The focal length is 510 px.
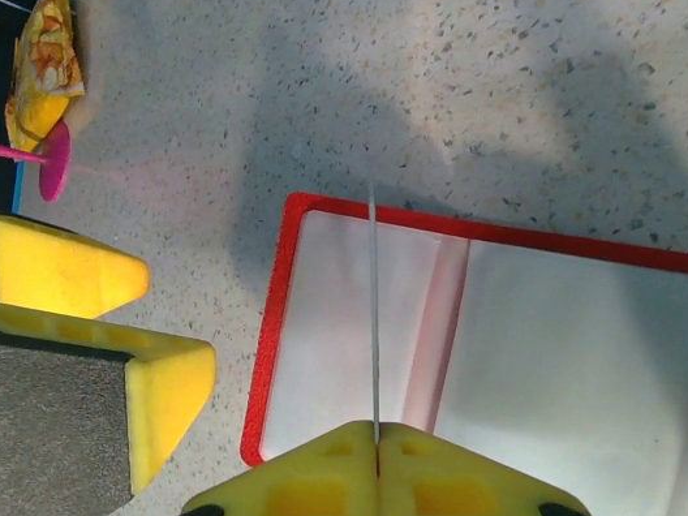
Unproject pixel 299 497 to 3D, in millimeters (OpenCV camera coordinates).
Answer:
(-6, 34, 72)

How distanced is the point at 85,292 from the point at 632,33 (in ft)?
0.715

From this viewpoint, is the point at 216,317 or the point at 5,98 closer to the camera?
the point at 216,317

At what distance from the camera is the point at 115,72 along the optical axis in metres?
0.401

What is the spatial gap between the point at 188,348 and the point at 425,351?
72 mm

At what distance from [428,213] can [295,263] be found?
0.170 feet

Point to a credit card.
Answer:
(374, 310)

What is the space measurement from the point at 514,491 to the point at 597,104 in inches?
4.60

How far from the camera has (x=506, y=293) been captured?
0.148 meters

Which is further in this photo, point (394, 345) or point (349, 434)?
point (394, 345)

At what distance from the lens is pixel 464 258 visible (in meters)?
0.158

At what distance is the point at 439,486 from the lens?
0.230 feet

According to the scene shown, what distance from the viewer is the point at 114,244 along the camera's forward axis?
0.368 meters

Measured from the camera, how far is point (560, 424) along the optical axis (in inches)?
5.27

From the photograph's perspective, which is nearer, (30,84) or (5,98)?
(30,84)

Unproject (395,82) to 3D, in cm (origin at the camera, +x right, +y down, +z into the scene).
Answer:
(2.0, -6.7, 19.6)

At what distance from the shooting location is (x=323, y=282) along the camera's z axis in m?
0.182

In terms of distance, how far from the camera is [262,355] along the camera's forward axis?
0.643ft
